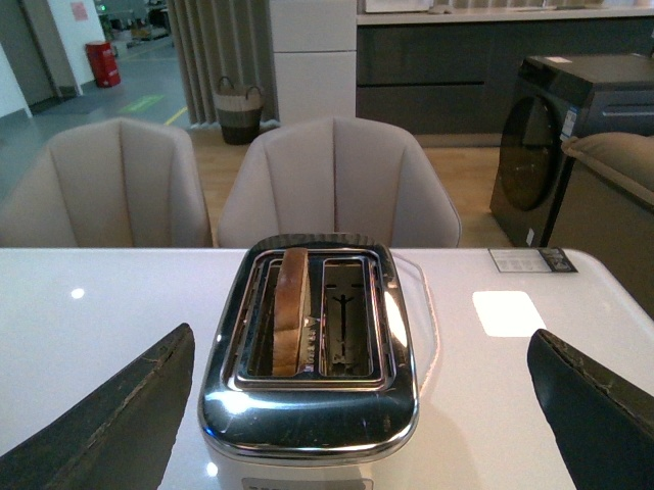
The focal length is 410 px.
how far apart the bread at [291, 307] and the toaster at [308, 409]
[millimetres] I get 71 mm.
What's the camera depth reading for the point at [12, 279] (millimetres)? 712 mm, roughly.
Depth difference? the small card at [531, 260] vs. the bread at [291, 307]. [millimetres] Looks like 426 mm.
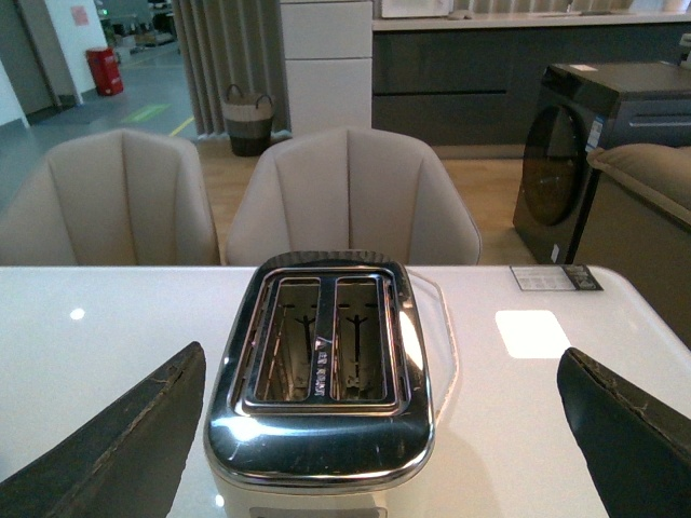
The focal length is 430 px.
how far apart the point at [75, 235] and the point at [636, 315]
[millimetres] I get 1112 mm.
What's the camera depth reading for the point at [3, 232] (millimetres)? 862 mm, roughly.
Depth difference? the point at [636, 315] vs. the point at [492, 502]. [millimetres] Looks like 235 mm.
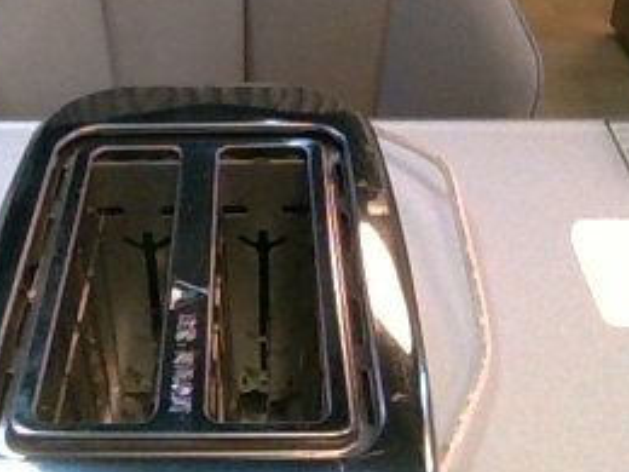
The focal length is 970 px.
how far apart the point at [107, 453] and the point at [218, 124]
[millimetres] I get 169 mm.
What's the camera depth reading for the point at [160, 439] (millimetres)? 289 mm, roughly.
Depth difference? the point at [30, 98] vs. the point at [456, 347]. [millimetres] Looks like 221 mm.
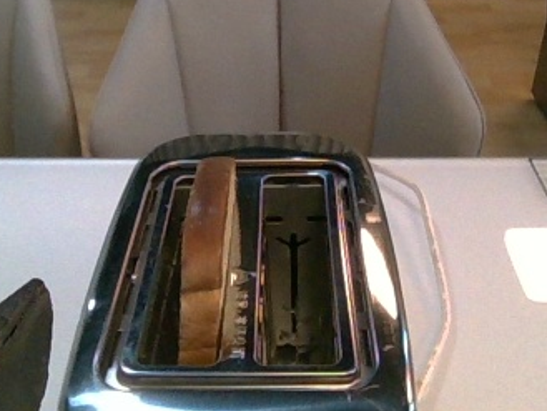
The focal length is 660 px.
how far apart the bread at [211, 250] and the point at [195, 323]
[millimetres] I get 34 mm.
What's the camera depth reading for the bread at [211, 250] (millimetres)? 304 mm, roughly.
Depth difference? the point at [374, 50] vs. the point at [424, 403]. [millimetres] Looks like 380 mm.
